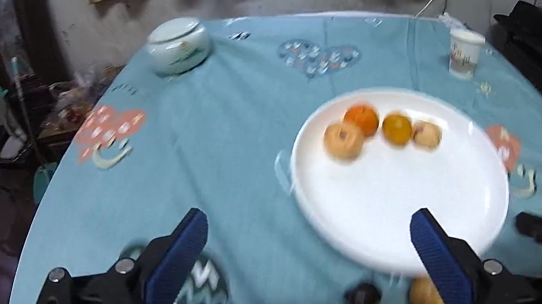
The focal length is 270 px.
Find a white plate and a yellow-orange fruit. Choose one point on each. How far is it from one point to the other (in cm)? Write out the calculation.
White plate: pixel (396, 208), depth: about 27.0 cm
Yellow-orange fruit: pixel (397, 128), depth: about 31.8 cm
Gap across the image: about 8.7 cm
Depth gap = 31.8 - 27.0 = 4.8 cm
Straight-line distance = sqrt(gap across the image^2 + depth gap^2) = sqrt(8.7^2 + 4.8^2) = 9.9 cm
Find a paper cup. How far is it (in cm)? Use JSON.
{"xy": [465, 53], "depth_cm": 42.3}
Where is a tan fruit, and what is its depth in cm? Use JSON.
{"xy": [343, 141], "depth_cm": 30.3}
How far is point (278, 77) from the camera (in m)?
0.45
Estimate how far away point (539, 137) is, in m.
0.32
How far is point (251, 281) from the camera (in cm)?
21.9
